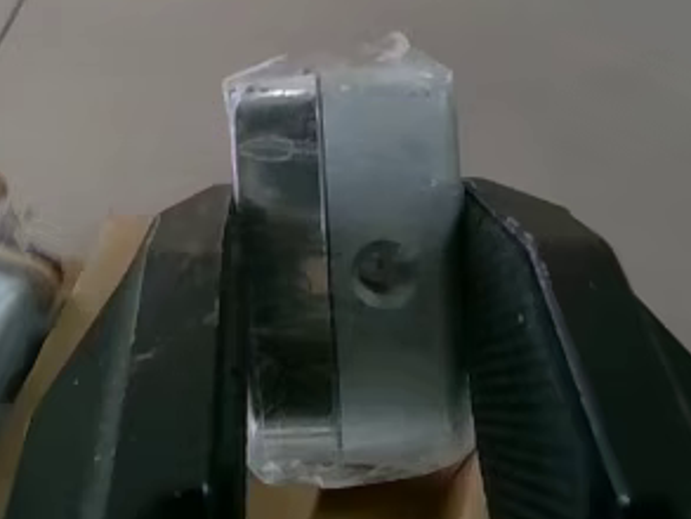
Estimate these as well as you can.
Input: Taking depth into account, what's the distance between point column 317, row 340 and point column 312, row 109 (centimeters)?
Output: About 2.3 cm.
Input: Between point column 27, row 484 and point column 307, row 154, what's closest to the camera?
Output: Point column 27, row 484.
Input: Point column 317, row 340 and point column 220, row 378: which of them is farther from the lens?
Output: Point column 317, row 340.
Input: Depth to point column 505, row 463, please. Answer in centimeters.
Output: About 8.1 cm.
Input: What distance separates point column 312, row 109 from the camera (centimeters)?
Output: About 9.0 cm.
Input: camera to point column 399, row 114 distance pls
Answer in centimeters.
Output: About 9.1 cm.
